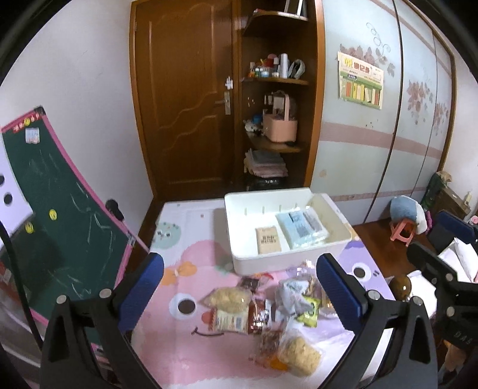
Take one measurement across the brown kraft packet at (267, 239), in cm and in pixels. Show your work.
Real size: about 6.3 cm
Endpoints: (256, 241), (278, 238)
Size in the image = sqrt((278 - 256)^2 + (241 - 238)^2) = 22 px
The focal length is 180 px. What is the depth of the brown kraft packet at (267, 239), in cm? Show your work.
Distance = focal length * real size / size in the image = 180 * 6.3 / 22 = 51.5 cm
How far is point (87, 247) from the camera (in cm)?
44.7
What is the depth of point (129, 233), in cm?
68.8
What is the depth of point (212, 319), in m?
0.34
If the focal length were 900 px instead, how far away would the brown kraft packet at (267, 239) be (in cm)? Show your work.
Distance = focal length * real size / size in the image = 900 * 6.3 / 22 = 257.7 cm
